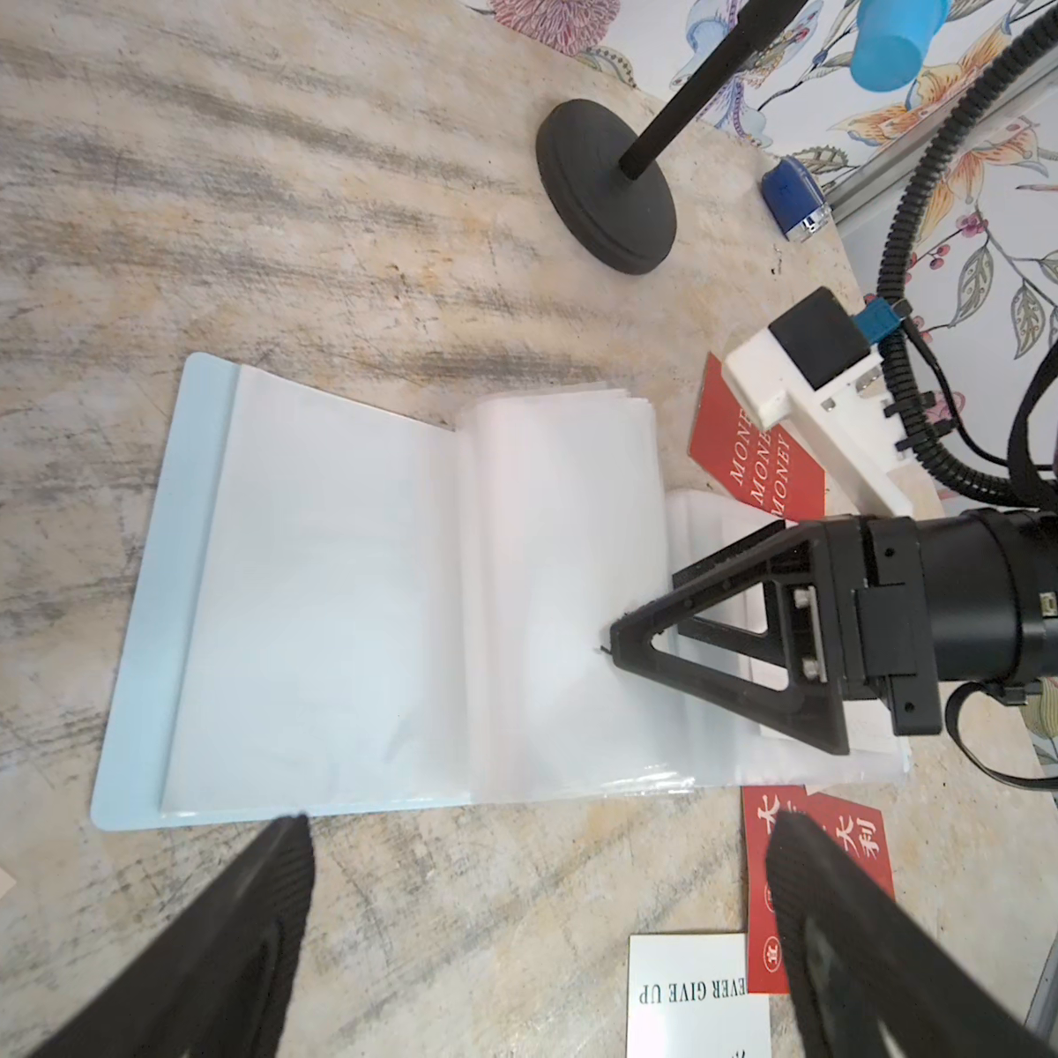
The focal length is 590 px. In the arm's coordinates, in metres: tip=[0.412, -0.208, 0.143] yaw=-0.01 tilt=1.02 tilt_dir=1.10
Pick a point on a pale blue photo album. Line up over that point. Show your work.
Pale blue photo album: pixel (136, 733)
Spot straight below the gripper: (308, 819)
Error right in the picture: about -0.052 m
Error up in the picture: about 0.022 m
Picture right, in the arm's axes = (cos(yaw), sin(yaw)) = (cos(-0.01), sin(-0.01)) = (1.000, -0.010)
Picture up, in the arm's axes = (-sin(yaw), cos(yaw)) = (0.010, 1.000)
Move = error right * picture right + error up * picture up = -0.052 * (1.000, -0.010) + 0.022 * (0.010, 1.000) = (-0.052, 0.023) m
New position = tip + move = (0.412, -0.208) + (-0.052, 0.023) = (0.360, -0.185) m
Distance to move = sqrt((-0.052)^2 + 0.023^2) = 0.057 m
Lined up before moving (within 0.02 m)? 0.057 >= 0.02, so no
